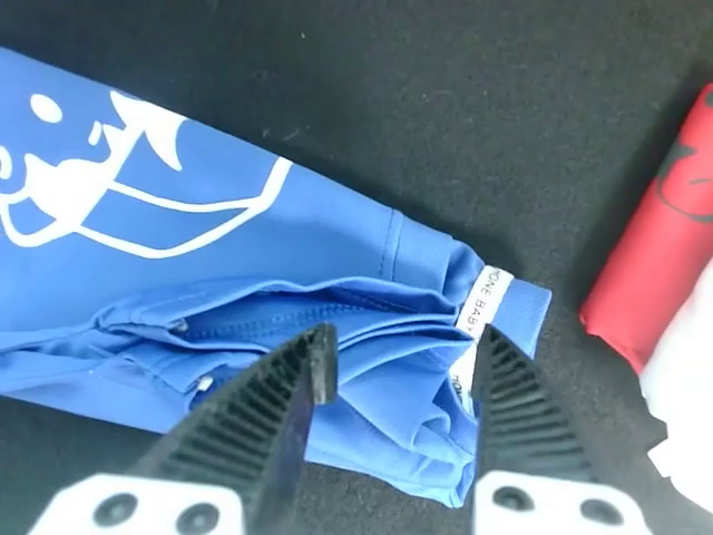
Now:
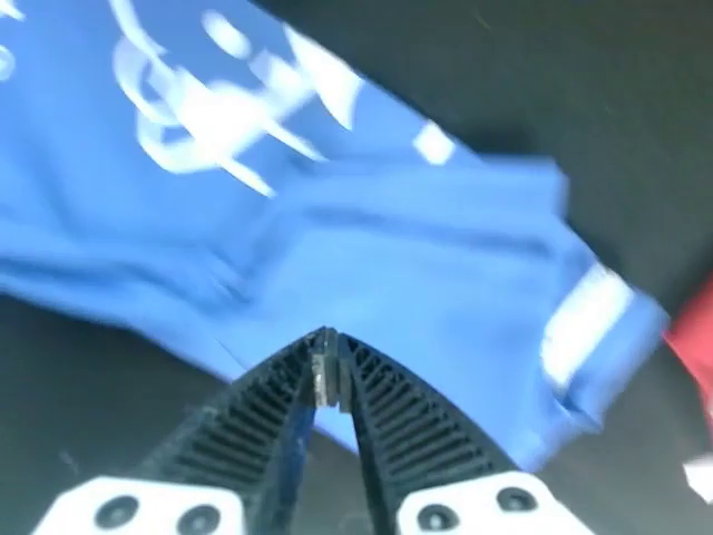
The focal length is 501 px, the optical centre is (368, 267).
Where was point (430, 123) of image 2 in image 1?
[280, 159]
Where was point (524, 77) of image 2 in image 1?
[358, 95]
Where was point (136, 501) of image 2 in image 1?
on the gripper
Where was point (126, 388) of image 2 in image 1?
[54, 471]
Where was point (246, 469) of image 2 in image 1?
on the gripper
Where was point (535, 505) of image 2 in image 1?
on the gripper
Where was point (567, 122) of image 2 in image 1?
[412, 127]
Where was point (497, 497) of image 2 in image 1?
on the gripper
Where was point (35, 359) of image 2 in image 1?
out of view
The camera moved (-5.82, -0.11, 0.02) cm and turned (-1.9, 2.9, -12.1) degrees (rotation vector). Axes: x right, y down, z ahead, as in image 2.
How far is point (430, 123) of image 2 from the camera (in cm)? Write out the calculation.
Match in image 1: (280, 159)
Lens distortion: small
With the camera's turn undone = (280, 159) rotated by (1.9, -2.9, 12.1) degrees = (280, 121)
Disparity in x = 280 - 430 = -150 px
Pixels from centre = 280 - 368 = -88 px
Depth = (focal length · move right - pixels from centre · move ahead) / disparity = (501 · (-5.82) - (-88) · 0.02) / (-150) = (-2915.82 - (-1.76)) / (-150) = -2914.06 / (-150) = 19.4 cm
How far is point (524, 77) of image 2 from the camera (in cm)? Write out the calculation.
Match in image 1: (358, 95)
Lens distortion: small
With the camera's turn undone = (358, 95) rotated by (1.9, -2.9, 12.1) degrees = (371, 75)
Disparity in x = 371 - 524 = -153 px
Pixels from centre = 371 - 368 = 3 px
Depth = (focal length · move right - pixels from centre · move ahead) / disparity = (501 · (-5.82) - 3 · 0.02) / (-153) = (-2915.82 - 0.06) / (-153) = -2915.88 / (-153) = 19.1 cm
